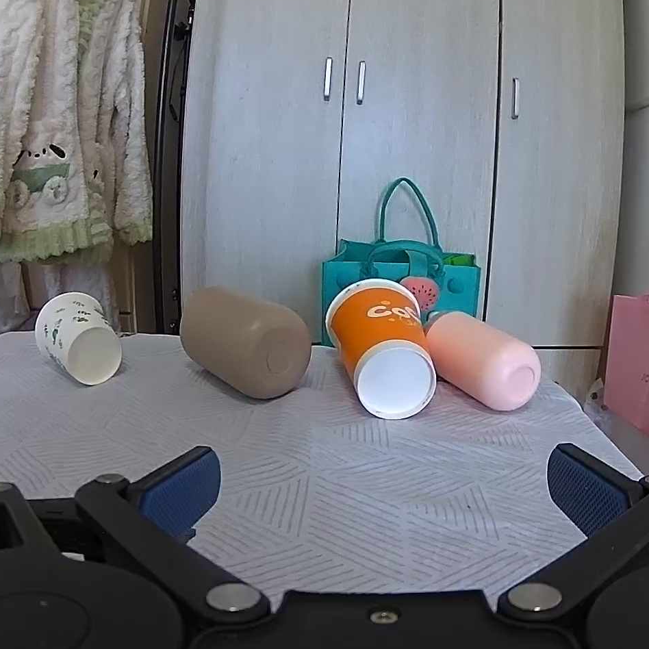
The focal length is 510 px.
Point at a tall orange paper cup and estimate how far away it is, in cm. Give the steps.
Pixel: (374, 322)
Opposite edges: (345, 367), (423, 330)
Apparent size = sqrt((423 - 345)^2 + (367 - 330)^2) = 86 px
True size: about 6.6 cm
Distance from the camera = focal length * true size / apparent size = 510 * 6.6 / 86 = 39.1 cm
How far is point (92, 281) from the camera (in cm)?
102.5
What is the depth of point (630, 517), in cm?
7.4
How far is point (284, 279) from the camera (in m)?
1.100
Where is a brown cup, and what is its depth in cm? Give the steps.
Pixel: (256, 344)
Opposite edges: (230, 385), (257, 299)
Apparent size = sqrt((257 - 230)^2 + (385 - 299)^2) = 90 px
True size: about 7.0 cm
Distance from the camera = focal length * true size / apparent size = 510 * 7.0 / 90 = 39.7 cm
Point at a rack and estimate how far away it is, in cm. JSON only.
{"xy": [164, 192], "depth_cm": 112.9}
